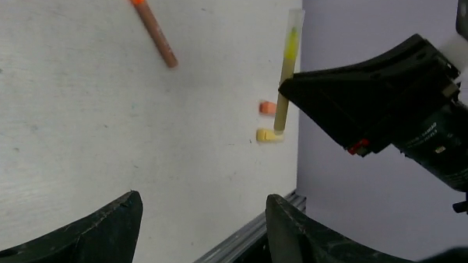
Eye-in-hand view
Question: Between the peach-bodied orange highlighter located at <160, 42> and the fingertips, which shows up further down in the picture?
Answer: the fingertips

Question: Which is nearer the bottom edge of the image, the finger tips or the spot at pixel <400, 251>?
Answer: the spot at pixel <400, 251>

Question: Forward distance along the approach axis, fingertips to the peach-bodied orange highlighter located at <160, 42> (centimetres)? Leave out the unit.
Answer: 22.5

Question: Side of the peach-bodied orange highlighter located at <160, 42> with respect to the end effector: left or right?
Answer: left

